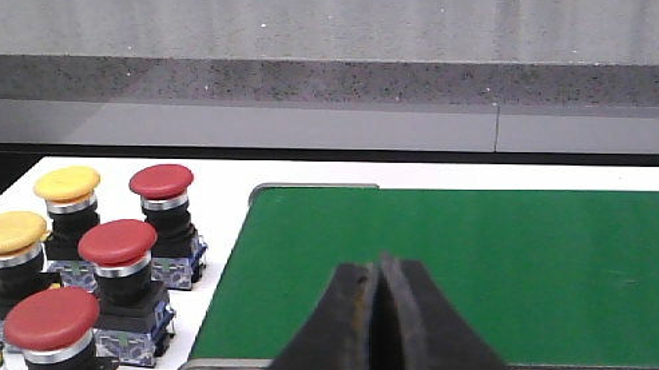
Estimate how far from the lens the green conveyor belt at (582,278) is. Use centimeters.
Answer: Estimated at 32.2 cm.
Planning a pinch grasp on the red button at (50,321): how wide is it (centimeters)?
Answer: Approximately 3.7 cm.
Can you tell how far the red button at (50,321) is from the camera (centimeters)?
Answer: It's 28.3 cm away.
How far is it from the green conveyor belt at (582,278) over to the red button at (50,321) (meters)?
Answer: Roughly 0.244 m.
